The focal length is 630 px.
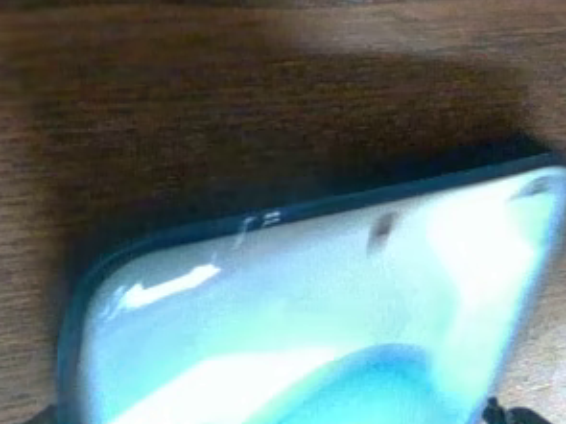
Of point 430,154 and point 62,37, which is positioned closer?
point 62,37

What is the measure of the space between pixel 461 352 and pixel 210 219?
0.050 m

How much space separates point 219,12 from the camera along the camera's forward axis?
0.071 metres

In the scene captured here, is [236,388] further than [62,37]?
Yes

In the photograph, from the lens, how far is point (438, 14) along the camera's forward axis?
0.080 meters

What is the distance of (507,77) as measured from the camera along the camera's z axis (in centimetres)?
8.9

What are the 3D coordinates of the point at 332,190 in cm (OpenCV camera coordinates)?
(0.7, -0.3, 9.0)

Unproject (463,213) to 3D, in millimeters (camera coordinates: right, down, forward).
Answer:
(26, 0, 90)

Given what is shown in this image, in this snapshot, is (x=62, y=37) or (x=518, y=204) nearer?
(x=62, y=37)

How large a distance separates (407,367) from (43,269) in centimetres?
5.8

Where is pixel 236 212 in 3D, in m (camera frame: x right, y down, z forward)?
(-0.006, 0.000, 0.087)

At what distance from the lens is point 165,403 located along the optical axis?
0.288 ft

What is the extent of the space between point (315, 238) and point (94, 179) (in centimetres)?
2.9

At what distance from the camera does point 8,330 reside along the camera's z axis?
86mm

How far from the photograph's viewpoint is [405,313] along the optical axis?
0.095m

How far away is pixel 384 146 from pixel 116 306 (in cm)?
4.2

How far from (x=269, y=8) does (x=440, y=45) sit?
25 mm

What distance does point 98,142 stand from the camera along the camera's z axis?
0.247 feet

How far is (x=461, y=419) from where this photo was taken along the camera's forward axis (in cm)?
11.4

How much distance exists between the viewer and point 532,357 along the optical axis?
0.135 meters

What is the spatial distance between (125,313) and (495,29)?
0.062 m
